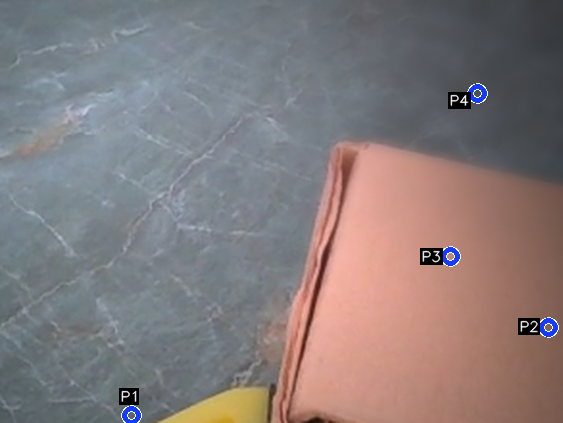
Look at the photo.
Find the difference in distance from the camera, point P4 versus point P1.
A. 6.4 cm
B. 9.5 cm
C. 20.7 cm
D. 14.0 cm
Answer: B.
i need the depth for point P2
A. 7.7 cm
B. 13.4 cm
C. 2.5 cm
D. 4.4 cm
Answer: A.
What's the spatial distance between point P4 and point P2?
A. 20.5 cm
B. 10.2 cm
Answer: A.
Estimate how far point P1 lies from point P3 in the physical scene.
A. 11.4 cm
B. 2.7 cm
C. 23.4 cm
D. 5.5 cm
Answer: A.
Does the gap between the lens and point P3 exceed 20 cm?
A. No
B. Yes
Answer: A.
